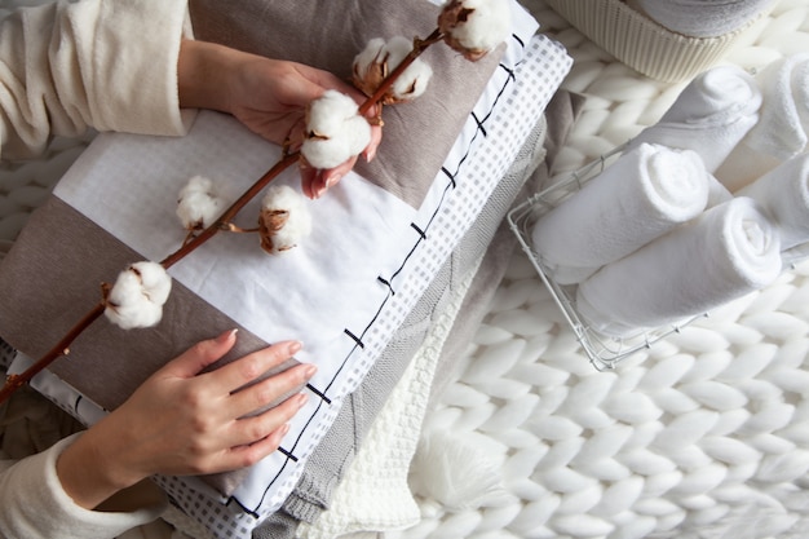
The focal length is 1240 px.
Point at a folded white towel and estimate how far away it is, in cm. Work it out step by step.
Pixel: (685, 272)
Edge pixels: (582, 316), (776, 230)
Size in pixels = √((776 - 582)² + (316 - 230)²) = 212 px
True size ≈ 16.0 cm
Distance from the camera = focal length × true size / size in pixels = 1240 × 16.0 / 212 = 93.6 cm
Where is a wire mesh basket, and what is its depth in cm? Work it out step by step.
Pixel: (566, 295)
Edge pixels: (546, 189), (615, 362)
Size in pixels = √((615 - 546)² + (362 - 189)²) = 186 px
True size ≈ 16.5 cm
Distance from the camera = focal length × true size / size in pixels = 1240 × 16.5 / 186 = 110.0 cm
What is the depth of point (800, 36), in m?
1.122
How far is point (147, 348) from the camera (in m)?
0.891
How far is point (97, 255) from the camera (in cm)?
90.1
